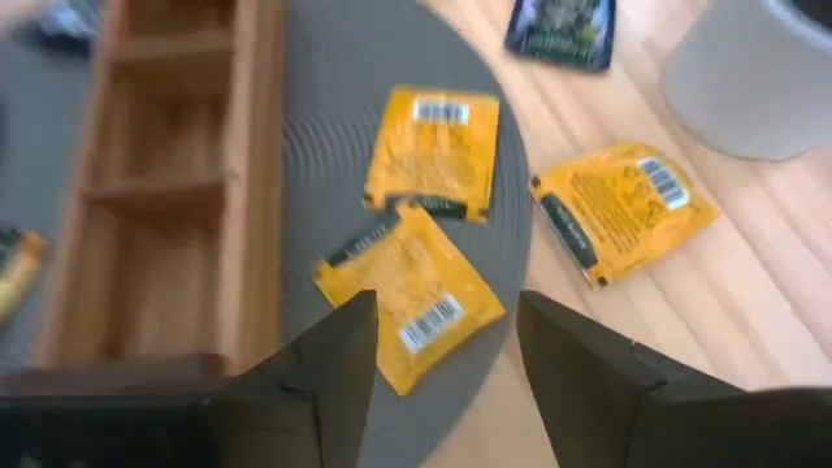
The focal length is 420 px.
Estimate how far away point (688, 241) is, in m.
0.215
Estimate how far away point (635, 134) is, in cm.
23.9
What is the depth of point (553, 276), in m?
0.210
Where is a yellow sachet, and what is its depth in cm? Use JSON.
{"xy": [414, 293], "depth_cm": 20.1}
